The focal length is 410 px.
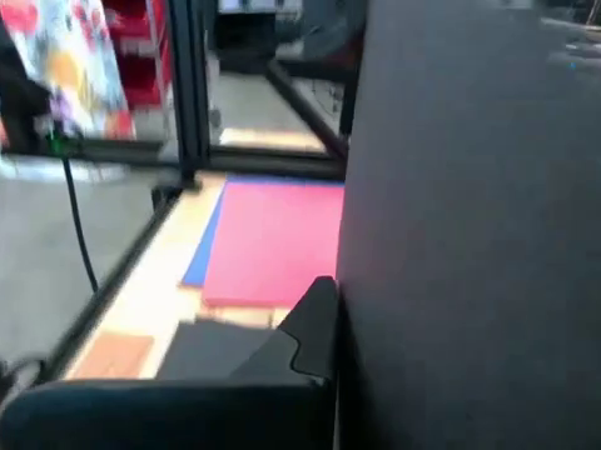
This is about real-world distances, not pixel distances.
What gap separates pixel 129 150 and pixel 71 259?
4.209ft

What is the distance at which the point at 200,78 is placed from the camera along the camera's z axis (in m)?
0.50

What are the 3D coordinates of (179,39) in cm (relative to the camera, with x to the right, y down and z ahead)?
(-14.2, -21.9, 47.8)

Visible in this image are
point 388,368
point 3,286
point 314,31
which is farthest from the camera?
point 3,286

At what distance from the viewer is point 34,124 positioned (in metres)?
0.56

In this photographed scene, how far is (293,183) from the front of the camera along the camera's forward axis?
0.56m

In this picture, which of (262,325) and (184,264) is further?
(184,264)

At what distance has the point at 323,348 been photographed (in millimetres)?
66

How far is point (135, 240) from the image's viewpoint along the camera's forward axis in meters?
0.43

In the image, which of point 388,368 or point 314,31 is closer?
point 388,368

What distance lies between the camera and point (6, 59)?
50.6 cm

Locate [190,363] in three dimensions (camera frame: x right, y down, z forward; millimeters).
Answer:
(-80, 101, 298)

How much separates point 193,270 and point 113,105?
78.15 inches

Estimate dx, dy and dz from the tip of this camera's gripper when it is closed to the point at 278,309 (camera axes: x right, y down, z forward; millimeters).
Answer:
(-30, 54, 241)

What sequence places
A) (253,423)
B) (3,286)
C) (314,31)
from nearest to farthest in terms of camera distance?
(253,423) → (314,31) → (3,286)

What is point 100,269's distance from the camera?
1574mm

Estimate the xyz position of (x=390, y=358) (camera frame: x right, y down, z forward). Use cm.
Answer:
(1.5, 2.2, 6.6)

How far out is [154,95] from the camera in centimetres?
215.1

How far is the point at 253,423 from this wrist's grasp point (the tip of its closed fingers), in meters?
0.08

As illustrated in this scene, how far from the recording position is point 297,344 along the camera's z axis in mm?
67

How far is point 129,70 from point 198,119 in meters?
1.80

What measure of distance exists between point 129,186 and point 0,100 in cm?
171.1

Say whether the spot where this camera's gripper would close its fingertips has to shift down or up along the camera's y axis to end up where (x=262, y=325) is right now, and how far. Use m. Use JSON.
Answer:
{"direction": "down", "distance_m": 0.064}

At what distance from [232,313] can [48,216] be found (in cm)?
193.4

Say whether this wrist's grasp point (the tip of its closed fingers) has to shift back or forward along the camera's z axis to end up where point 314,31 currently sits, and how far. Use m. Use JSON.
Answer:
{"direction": "forward", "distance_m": 0.114}

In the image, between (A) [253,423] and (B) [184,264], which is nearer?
(A) [253,423]

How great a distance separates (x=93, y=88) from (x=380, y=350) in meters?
2.27
